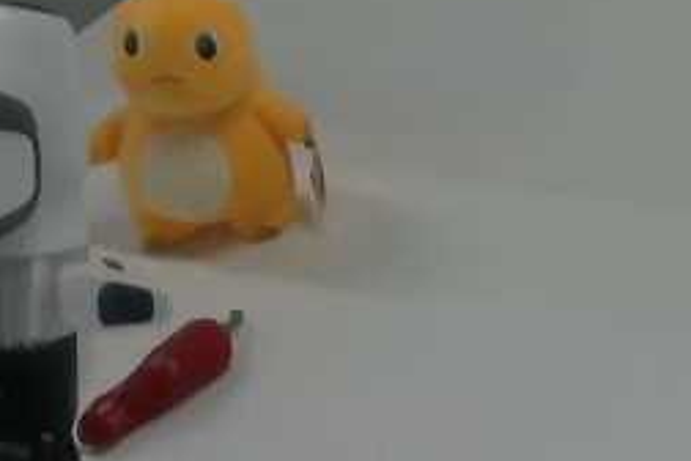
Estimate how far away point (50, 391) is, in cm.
91.4
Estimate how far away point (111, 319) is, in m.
0.918
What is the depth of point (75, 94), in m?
0.896
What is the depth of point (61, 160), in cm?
88.6
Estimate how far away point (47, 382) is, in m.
0.911
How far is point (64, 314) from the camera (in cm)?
90.0
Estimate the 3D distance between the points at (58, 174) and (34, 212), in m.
0.024
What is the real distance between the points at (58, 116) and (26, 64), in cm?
3.5
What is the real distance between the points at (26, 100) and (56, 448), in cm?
19.7
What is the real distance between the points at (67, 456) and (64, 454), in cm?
0.2
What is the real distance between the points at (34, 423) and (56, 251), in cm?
9.7
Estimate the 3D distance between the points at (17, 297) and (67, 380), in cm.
6.5
